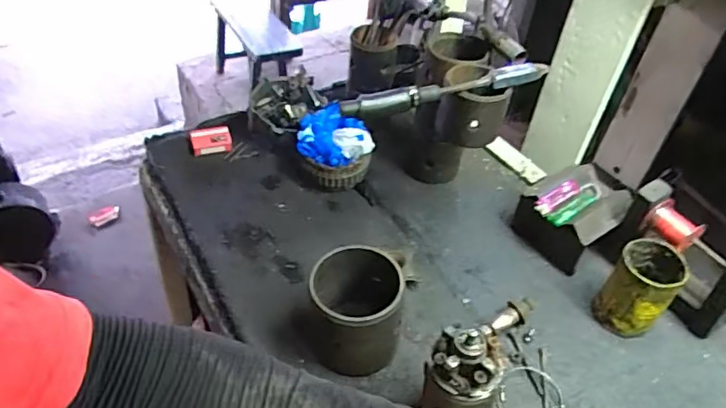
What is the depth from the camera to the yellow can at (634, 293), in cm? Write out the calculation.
Opposite edges: (669, 244), (608, 330)
True size across the line of sight ≈ 13.5 cm
Size in the image = √((669 − 608)² + (330 − 244)²) = 105 px
Focal length ≈ 540 px
Depth = focal length × true size / size in the image = 540 × 13.5 / 105 = 69.4 cm
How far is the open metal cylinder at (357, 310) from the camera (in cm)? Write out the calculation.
Opposite edges: (357, 244), (357, 376)
True size across the line of sight ≈ 15.6 cm
Size in the image = 376 − 244 = 132 px
Depth = focal length × true size / size in the image = 540 × 15.6 / 132 = 63.8 cm
